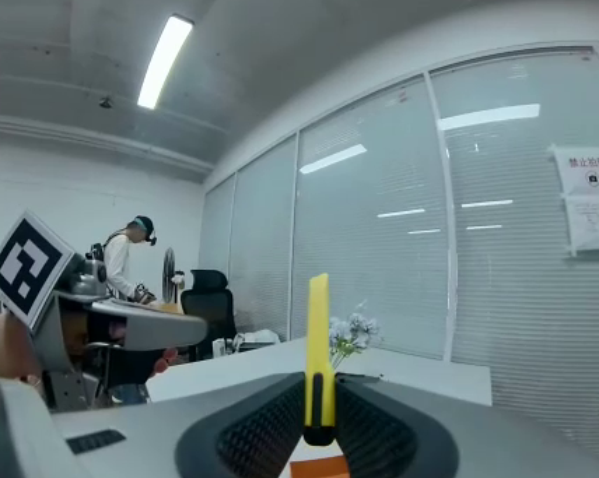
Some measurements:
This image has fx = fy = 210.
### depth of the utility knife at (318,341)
0.113 m

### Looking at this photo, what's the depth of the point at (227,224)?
2.628 m

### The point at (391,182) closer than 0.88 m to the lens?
no

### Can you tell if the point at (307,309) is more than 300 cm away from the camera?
no

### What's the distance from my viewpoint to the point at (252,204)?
2.236 m

